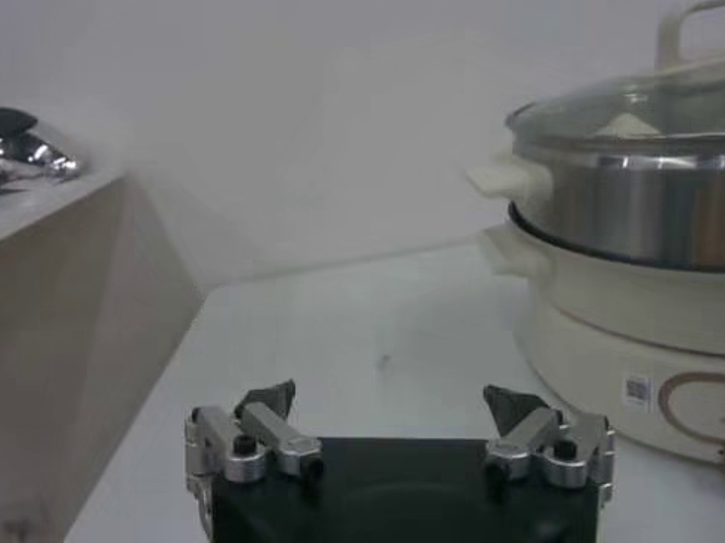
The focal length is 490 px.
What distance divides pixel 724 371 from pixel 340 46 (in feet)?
1.776

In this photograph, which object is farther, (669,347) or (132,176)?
(132,176)

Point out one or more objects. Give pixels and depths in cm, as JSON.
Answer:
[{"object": "steamer", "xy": [696, 207], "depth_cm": 24.6}]

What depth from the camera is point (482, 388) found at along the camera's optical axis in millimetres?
429

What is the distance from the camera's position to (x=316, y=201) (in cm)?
70.2

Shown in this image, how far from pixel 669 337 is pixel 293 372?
1.121ft

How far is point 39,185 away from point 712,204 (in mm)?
678

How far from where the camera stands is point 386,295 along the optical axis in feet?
2.015

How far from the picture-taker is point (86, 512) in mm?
388

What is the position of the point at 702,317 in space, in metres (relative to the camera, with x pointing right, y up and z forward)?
(0.194, -0.026, 0.270)

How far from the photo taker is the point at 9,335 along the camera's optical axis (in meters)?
0.797

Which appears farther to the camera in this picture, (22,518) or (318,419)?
(22,518)

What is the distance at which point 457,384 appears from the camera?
1.448 feet

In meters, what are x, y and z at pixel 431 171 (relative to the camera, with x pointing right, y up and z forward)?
(0.098, 0.140, 0.683)

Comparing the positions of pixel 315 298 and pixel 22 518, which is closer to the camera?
pixel 315 298

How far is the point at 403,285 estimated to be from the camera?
631 millimetres

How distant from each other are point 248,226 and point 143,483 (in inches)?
15.62

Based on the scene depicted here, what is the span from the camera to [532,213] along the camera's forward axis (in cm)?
34.2
